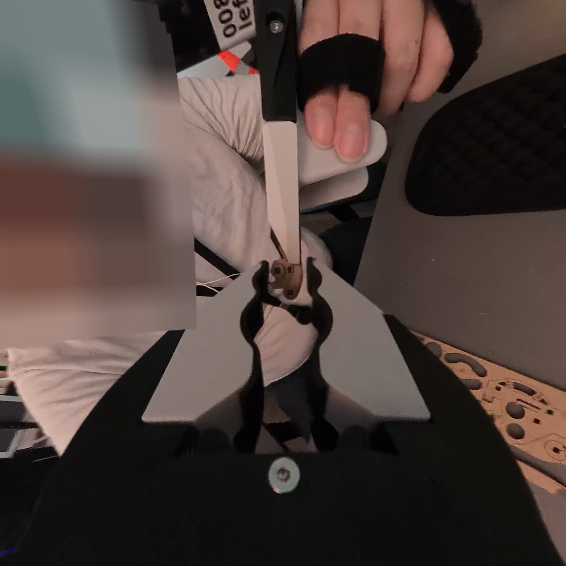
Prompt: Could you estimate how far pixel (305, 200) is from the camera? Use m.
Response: It's about 0.168 m away.

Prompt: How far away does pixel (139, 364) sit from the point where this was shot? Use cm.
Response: 7.8 cm, roughly.

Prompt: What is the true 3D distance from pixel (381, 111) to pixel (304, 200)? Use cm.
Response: 6.5 cm

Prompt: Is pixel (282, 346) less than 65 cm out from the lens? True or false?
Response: True

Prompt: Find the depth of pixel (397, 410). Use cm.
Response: Maybe 6.4 cm.

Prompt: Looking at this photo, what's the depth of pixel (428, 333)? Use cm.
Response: 25.0 cm or so.

